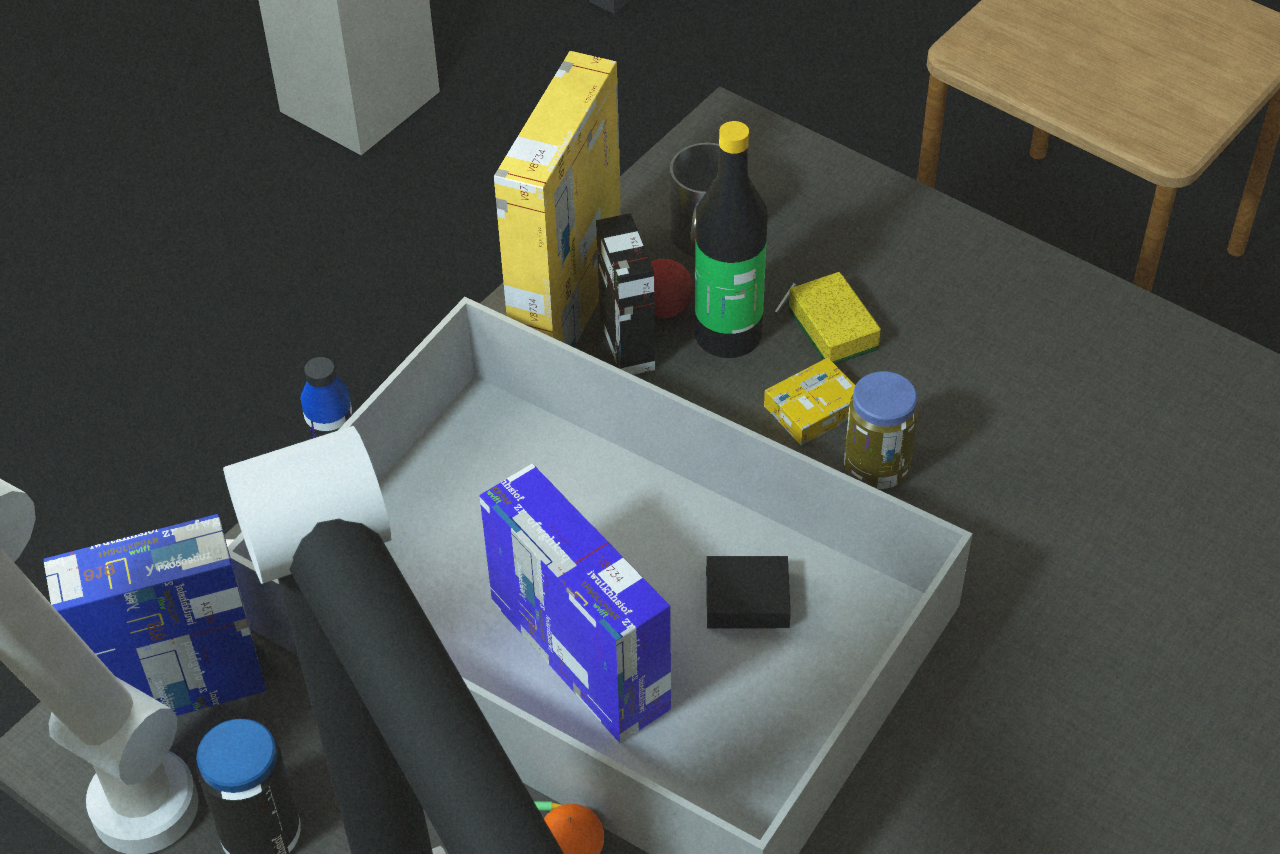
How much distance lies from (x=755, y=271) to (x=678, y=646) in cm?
42.5

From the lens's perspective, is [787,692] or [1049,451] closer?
[787,692]

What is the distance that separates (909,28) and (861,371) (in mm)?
1648

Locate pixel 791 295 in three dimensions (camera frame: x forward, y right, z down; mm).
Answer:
(2302, 170, -148)

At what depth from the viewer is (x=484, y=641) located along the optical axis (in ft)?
6.679

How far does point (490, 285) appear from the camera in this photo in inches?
131.57

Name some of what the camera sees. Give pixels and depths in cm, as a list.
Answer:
- box [162,613]: 186.5 cm

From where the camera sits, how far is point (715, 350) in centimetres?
227.6

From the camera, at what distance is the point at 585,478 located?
2.168m

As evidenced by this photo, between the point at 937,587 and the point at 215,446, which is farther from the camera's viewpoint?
the point at 215,446

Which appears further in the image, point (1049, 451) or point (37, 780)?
point (1049, 451)

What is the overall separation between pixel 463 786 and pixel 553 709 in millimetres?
711

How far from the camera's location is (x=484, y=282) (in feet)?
10.979

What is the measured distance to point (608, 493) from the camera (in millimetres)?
2155

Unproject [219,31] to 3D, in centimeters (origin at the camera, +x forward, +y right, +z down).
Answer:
(377.2, -77.5, -72.9)

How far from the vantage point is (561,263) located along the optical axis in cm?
216.3

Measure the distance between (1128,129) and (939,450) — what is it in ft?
2.953

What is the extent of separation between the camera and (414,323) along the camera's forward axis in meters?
3.289
